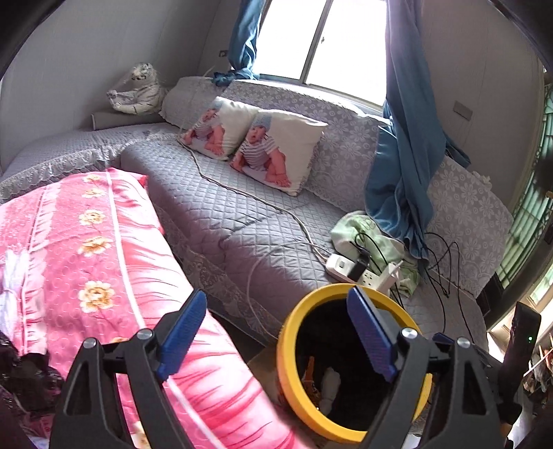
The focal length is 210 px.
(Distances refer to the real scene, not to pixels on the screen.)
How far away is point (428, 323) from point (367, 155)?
28.56 inches

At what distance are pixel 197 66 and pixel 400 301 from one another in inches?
105.58

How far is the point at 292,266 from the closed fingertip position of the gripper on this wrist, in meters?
0.39

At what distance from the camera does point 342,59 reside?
44.42 inches

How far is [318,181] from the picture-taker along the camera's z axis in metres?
0.98

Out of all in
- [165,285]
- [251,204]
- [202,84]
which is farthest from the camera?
[202,84]

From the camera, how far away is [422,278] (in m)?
0.64

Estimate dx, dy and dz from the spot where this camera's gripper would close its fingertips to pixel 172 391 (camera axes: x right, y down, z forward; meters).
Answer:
(-0.092, 0.103, 0.002)

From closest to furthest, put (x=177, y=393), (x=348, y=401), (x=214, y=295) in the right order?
(x=177, y=393)
(x=348, y=401)
(x=214, y=295)

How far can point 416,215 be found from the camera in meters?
0.67

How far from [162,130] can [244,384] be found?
1.68 metres

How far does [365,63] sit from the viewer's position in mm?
1061

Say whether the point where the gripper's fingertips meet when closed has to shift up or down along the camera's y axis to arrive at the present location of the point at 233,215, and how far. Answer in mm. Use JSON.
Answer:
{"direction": "up", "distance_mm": 94}

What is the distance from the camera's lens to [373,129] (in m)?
0.84

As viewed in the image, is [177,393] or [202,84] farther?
[202,84]

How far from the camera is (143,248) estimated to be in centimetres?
27.8

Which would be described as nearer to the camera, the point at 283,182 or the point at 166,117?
the point at 283,182

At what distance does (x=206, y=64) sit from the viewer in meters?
1.63

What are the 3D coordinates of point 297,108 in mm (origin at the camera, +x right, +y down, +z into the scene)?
(111, -685, 1004)

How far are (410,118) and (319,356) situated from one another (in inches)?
35.25

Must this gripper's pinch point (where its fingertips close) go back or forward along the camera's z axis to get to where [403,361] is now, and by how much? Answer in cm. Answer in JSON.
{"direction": "back", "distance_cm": 6.9}

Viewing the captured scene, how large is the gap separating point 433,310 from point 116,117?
2.34 m

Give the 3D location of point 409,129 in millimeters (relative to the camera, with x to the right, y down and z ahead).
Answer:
(531, -426, 655)

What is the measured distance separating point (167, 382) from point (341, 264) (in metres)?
0.48

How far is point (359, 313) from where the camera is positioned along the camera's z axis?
0.10 metres

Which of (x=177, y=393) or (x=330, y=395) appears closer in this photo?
(x=177, y=393)

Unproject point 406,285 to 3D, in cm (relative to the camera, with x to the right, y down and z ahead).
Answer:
(39.2, 15.4, 54.3)
